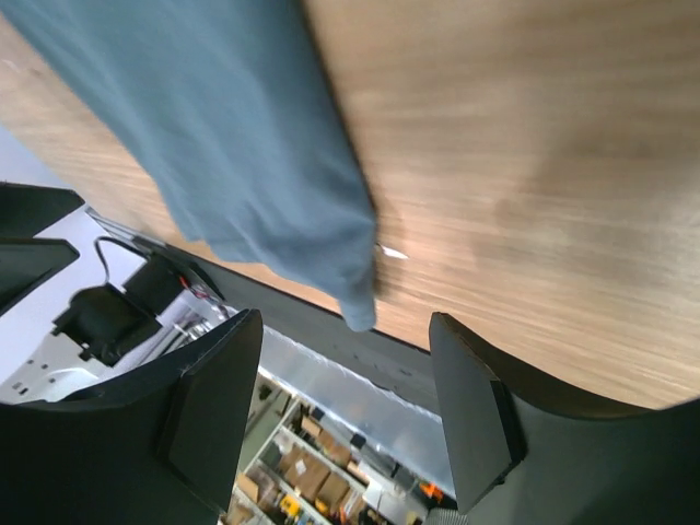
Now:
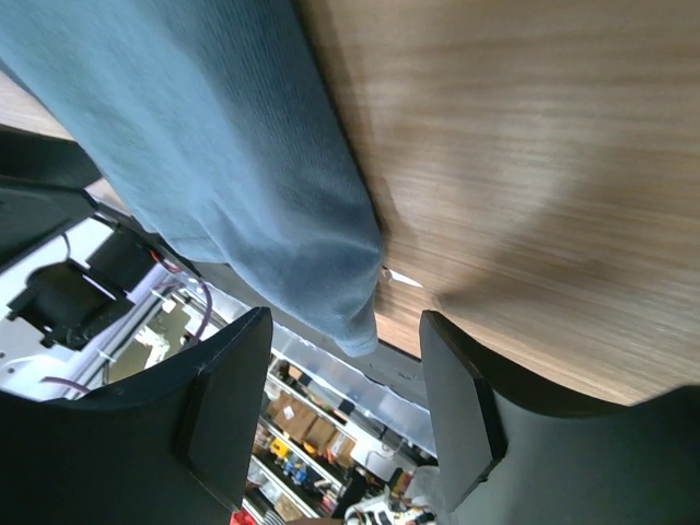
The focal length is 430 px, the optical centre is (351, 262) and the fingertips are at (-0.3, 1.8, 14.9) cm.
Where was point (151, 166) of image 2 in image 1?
[203, 175]
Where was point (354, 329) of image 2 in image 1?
[355, 295]
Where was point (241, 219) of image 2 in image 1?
[269, 213]
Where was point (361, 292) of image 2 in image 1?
[360, 259]
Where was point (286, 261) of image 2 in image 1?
[303, 242]
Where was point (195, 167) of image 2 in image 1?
[237, 170]
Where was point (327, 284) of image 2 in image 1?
[334, 253]
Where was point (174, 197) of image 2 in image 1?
[216, 204]
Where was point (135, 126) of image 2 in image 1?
[195, 140]
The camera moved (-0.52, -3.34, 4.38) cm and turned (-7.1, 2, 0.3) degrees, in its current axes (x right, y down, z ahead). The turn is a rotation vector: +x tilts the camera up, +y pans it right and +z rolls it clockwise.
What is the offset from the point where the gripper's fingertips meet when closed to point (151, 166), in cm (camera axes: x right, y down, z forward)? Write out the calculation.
Match in image 1: (203, 175)
Lens distortion: small
Corrected for the turn = (203, 175) rotated by (7.1, -2, -0.3) degrees = (180, 117)
Shift in y = 117 - 166 = -49 px
Pixels from centre = 117 - 262 = -145 px
Depth = (focal length * move down - pixels from centre * move ahead) / shift = (430 * (-3.34) - (-145) * 4.38) / (-49) = (-1436.2 - (-635.1)) / (-49) = -801.1 / (-49) = 16.3 cm
Right of the camera = (x - centre x) * depth / focal length = (151 - 351) * 16.3 / 430 = -7.6 cm
Down from the camera = (y - centre y) * depth / focal length = (166 - 262) * 16.3 / 430 = -3.6 cm
From the fingertips = (right, down, depth) - fingertips = (-7.6, -3.6, 16.3) - (-0.3, 1.8, 14.9) = (-7.3, -5.4, 1.4) cm
Between the fingers? no
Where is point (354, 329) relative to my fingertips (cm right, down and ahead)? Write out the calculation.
Match in image 1: (355, 295)
Lens distortion: small
Corrected for the turn = (355, 295) rotated by (7.1, -2, -0.3) degrees = (340, 242)
Shift in y = 242 - 329 = -87 px
Pixels from centre = 242 - 262 = -20 px
Depth = (focal length * move down - pixels from centre * move ahead) / shift = (430 * (-3.34) - (-20) * 4.38) / (-87) = (-1436.2 - (-87.6)) / (-87) = -1348.6 / (-87) = 15.5 cm
Right of the camera = (x - centre x) * depth / focal length = (354 - 351) * 15.5 / 430 = 0.1 cm
Down from the camera = (y - centre y) * depth / focal length = (329 - 262) * 15.5 / 430 = 2.4 cm
From the fingertips = (right, down, depth) - fingertips = (0.1, 2.4, 15.5) - (-0.3, 1.8, 14.9) = (0.4, 0.6, 0.6) cm
Between the fingers? yes
